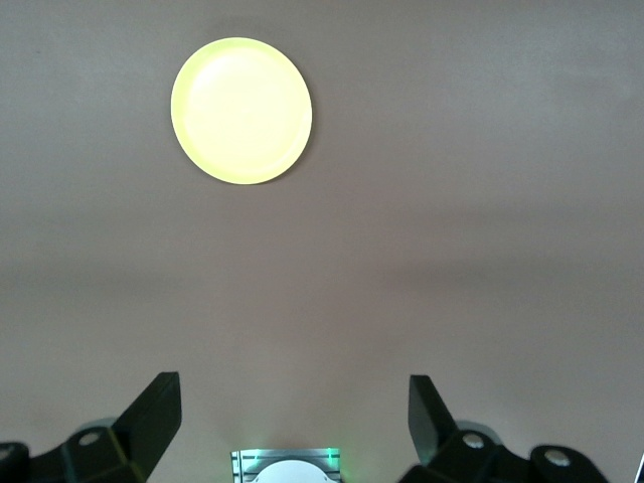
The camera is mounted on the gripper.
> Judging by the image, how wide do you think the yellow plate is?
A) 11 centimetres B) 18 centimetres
B
